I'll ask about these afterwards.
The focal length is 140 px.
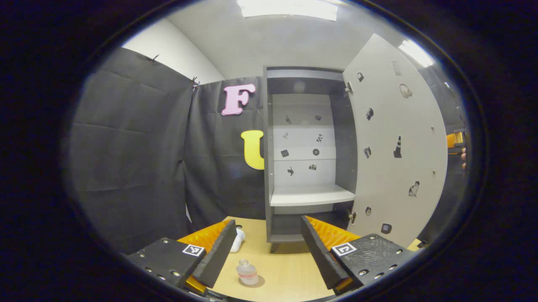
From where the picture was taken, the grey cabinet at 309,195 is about 55 centimetres away.
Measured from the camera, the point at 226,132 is 99 centimetres away.
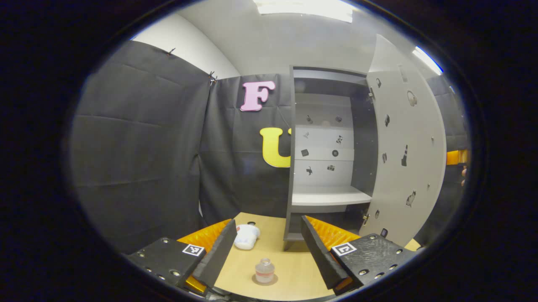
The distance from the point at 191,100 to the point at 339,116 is 115 centimetres.
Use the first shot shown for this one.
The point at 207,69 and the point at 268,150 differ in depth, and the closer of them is the point at 268,150.
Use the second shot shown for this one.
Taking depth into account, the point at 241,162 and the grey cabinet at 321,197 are 65 centimetres apart.
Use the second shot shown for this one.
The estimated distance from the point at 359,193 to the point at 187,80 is 155 centimetres.
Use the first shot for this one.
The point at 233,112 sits 103 centimetres from the camera.
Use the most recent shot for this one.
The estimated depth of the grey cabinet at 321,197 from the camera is 52 centimetres.
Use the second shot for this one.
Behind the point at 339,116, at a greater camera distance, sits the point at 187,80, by 14 centimetres.
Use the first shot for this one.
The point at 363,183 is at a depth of 39 centimetres.
